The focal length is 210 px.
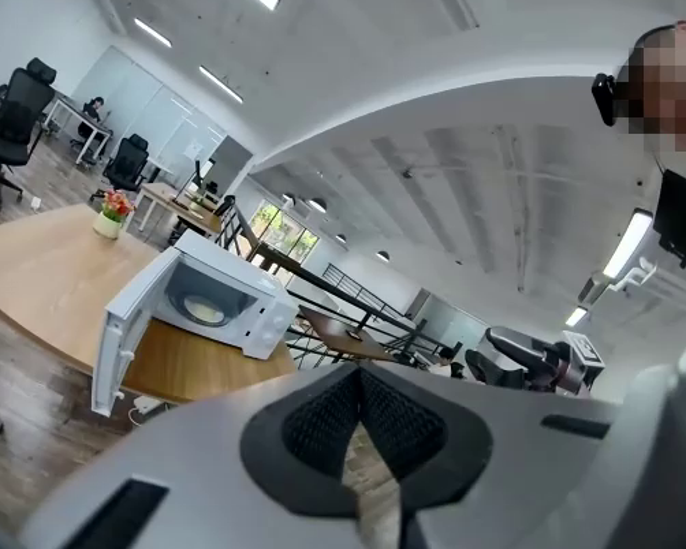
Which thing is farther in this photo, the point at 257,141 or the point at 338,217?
the point at 338,217

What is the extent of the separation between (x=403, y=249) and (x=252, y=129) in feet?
18.626

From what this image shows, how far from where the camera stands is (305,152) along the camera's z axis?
2357 mm

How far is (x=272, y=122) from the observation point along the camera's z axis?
415.6 cm

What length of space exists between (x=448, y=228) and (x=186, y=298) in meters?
5.081

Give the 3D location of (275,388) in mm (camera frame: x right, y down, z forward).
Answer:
(-29, 49, 82)

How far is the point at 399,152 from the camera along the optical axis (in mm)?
3254

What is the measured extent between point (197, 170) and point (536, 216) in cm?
444.5

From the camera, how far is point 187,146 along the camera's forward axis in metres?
3.654

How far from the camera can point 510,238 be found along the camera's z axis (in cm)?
324.4

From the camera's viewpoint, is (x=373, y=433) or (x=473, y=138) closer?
(x=373, y=433)

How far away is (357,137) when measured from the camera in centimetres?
142.9

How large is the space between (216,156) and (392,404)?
5.979m

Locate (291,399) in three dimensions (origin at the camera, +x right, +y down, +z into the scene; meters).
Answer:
(-0.020, 0.049, 0.075)

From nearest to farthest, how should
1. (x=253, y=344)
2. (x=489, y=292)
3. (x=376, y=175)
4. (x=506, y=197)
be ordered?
(x=253, y=344)
(x=506, y=197)
(x=376, y=175)
(x=489, y=292)

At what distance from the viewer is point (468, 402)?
6.3 centimetres

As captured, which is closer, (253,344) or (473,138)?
(253,344)

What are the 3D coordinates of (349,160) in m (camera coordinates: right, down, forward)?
(0.126, -2.651, 4.369)

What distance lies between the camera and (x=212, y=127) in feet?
12.358

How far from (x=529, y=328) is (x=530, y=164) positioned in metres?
4.753

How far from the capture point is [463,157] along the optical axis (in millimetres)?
2434

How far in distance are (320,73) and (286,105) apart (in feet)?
5.065

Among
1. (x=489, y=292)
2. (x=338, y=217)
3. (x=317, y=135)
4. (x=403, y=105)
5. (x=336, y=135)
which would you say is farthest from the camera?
(x=338, y=217)
